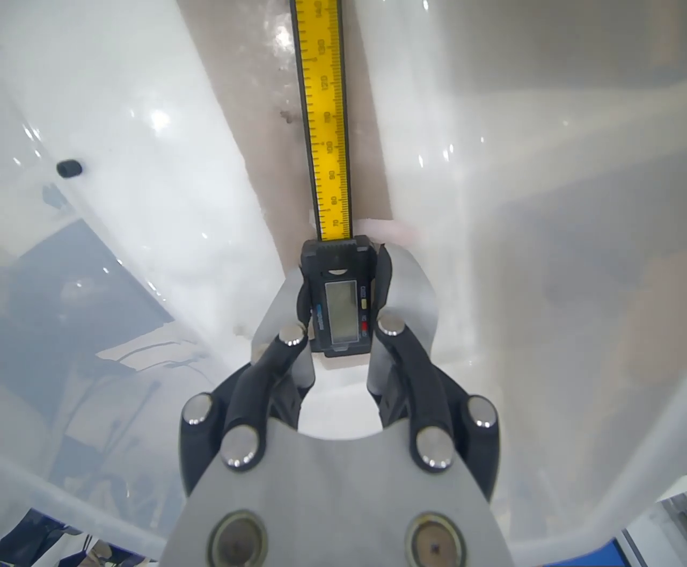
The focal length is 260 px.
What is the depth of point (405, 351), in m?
0.079
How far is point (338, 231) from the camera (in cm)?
10.8
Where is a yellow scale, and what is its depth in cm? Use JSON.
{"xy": [315, 18], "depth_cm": 7.4}
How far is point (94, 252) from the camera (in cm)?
13.0
